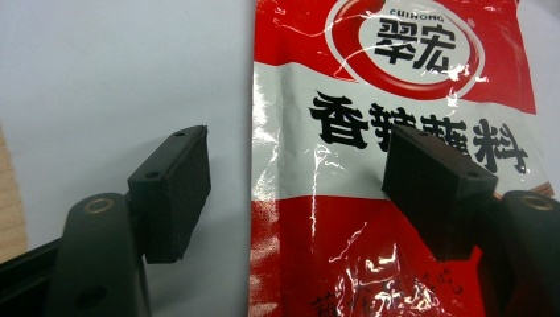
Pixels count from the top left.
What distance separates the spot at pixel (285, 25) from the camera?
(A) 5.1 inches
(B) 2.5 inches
A
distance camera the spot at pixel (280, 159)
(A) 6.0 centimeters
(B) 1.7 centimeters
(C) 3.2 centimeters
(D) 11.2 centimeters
D
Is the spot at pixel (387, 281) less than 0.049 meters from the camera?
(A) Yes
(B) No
B
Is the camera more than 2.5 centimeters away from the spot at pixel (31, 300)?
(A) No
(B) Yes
B
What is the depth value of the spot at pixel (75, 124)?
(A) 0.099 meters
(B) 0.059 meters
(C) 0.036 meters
A
